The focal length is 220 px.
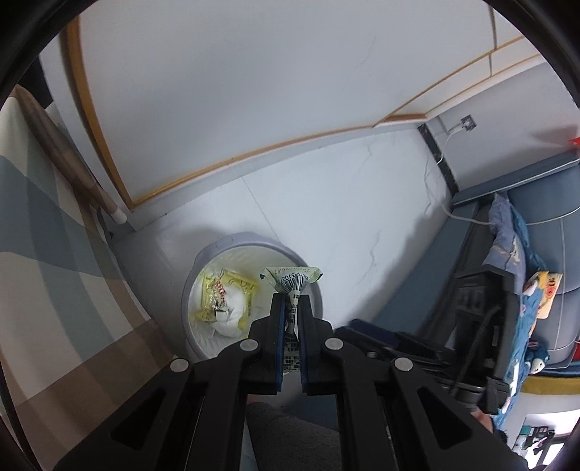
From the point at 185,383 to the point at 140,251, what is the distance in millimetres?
484

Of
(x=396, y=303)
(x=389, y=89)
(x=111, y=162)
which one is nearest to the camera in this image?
(x=111, y=162)

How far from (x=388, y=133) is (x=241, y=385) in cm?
118.5

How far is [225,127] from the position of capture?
296 mm

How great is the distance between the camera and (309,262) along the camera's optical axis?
0.610m

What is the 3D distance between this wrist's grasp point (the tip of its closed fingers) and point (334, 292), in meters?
0.521

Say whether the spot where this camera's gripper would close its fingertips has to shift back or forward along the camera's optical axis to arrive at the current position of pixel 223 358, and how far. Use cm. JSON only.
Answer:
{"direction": "back", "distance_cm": 6.1}

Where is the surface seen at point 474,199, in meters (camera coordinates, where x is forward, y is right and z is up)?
(0.892, 1.013, 0.264)

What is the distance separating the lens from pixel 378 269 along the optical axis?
714 mm

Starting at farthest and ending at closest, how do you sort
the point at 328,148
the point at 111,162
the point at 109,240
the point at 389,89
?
the point at 328,148 > the point at 389,89 > the point at 109,240 > the point at 111,162

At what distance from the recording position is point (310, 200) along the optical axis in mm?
647

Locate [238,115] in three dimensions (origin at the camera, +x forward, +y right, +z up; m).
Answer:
(0.282, -0.075, 0.194)

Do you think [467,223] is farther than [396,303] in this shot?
Yes

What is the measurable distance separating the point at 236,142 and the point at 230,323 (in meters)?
0.367

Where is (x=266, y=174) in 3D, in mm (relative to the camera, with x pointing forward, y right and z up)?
(601, -63, 205)

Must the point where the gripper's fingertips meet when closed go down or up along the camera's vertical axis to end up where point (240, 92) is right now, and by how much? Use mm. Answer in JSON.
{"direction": "up", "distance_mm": 229}

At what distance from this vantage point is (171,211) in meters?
0.477

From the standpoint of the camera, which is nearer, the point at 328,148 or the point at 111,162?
the point at 111,162

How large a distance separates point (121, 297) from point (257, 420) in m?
0.246

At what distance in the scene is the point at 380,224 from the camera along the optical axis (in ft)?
2.502

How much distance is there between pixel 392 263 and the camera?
0.753 metres

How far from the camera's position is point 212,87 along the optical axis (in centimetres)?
19.1

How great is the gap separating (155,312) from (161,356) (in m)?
0.279

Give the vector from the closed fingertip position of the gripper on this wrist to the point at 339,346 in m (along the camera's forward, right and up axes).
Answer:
(-0.056, 0.019, -0.002)

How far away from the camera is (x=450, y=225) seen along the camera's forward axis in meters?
0.865

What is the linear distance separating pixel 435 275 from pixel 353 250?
295 mm

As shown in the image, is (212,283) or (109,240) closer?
(109,240)
